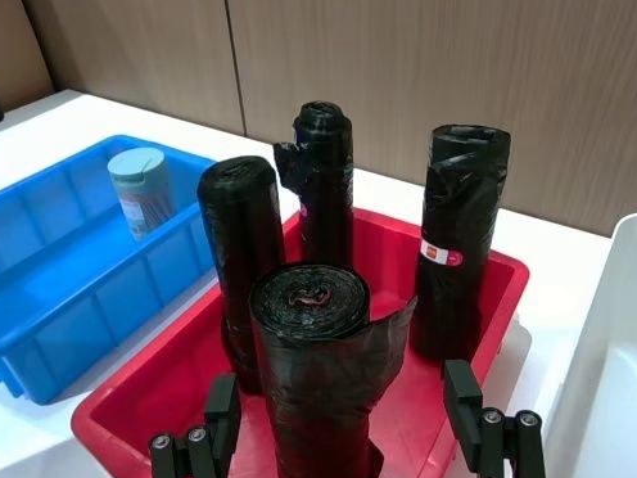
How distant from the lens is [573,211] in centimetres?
47.6

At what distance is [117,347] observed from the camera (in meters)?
0.39

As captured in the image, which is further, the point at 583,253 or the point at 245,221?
the point at 583,253

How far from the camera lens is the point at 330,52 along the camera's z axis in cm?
52.6

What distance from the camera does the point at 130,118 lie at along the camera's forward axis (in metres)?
0.72

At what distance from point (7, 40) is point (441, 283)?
0.76 m

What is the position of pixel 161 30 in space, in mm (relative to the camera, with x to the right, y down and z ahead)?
(-201, -267, 640)

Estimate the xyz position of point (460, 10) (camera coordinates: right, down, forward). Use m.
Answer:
(0.124, -0.200, 0.432)

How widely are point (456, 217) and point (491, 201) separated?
2.2 centimetres

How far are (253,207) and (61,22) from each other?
0.67 metres

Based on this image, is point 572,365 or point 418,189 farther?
point 418,189

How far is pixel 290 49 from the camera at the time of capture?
0.55 m

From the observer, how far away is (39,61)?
795 millimetres

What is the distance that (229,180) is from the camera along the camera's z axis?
259 millimetres

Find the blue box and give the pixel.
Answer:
(25, 275)

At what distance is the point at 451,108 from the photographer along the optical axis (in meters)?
0.49

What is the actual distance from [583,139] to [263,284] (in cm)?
36.1

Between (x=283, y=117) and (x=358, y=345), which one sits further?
(x=283, y=117)
